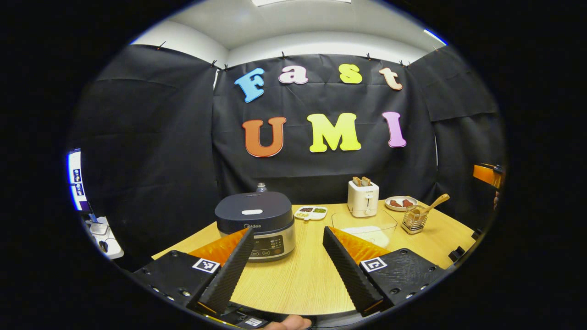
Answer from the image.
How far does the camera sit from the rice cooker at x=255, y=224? 292 millimetres
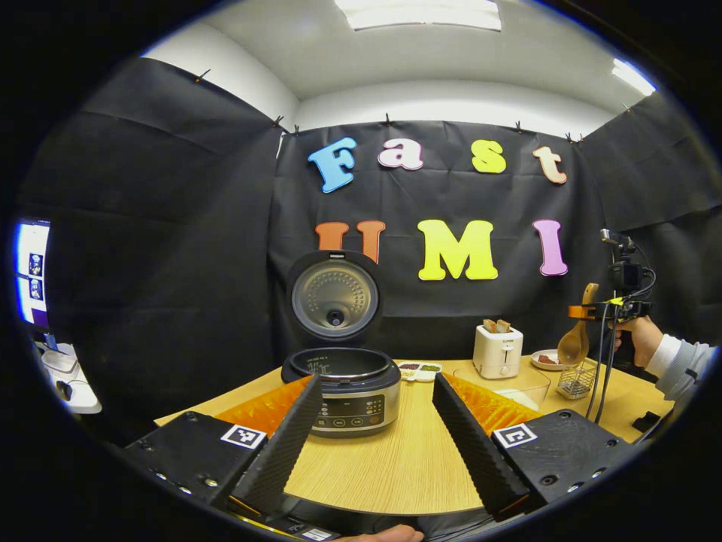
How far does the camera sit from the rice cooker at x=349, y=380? 346 millimetres
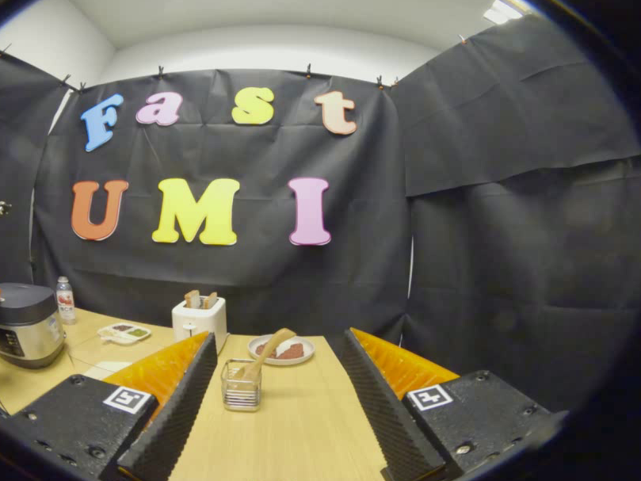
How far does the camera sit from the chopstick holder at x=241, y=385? 382 millimetres
